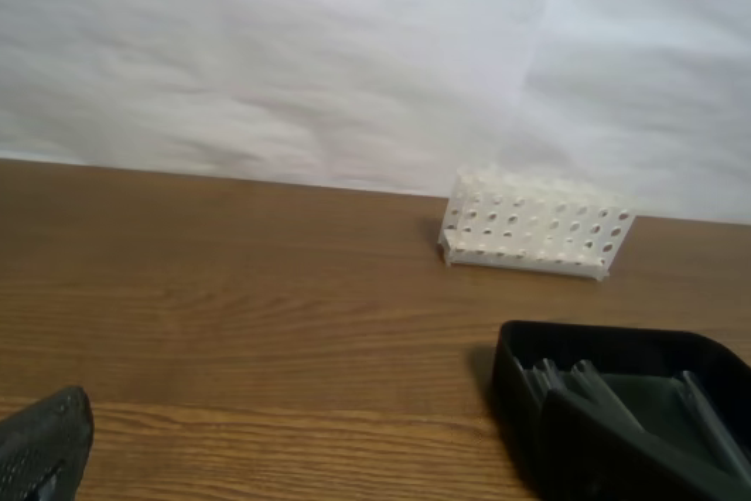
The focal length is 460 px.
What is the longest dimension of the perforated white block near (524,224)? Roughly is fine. 7 inches
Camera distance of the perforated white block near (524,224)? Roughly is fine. 18 inches
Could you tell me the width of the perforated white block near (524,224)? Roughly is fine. 4 inches
